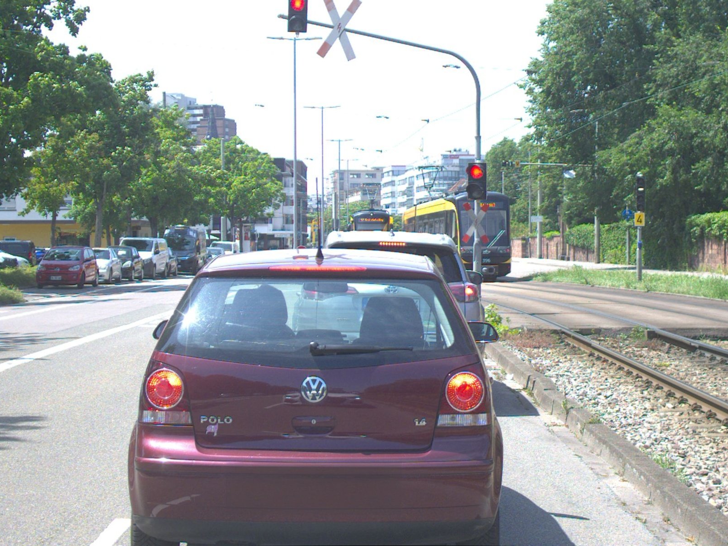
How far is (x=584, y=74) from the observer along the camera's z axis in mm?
75735

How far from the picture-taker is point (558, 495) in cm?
968

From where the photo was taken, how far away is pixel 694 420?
1362 cm

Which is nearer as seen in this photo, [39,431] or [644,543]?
[644,543]

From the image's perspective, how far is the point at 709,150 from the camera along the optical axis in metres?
69.1

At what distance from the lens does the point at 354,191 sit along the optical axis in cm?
6978

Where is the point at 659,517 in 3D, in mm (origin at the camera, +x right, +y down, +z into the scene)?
(1703, 1395, 8966)

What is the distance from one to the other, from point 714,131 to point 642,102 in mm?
4370

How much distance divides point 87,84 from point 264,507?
1764 inches

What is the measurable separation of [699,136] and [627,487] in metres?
61.0

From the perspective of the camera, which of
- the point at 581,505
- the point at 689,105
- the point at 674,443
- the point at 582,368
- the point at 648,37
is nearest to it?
the point at 581,505

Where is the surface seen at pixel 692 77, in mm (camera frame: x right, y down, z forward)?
(14927, -8856, 70797)

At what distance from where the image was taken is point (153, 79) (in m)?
74.0

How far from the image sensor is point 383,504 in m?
6.27

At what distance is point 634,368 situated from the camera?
18.8 metres

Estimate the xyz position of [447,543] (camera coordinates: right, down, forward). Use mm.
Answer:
(339, 1099, 6365)

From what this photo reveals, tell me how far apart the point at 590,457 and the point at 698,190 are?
59889 millimetres

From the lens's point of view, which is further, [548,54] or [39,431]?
[548,54]

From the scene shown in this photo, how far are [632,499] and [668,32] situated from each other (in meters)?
64.3

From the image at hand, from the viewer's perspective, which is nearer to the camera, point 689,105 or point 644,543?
point 644,543

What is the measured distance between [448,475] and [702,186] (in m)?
64.7

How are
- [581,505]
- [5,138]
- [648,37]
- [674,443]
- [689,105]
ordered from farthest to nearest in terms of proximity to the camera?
[648,37]
[689,105]
[5,138]
[674,443]
[581,505]

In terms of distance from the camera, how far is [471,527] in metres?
6.40
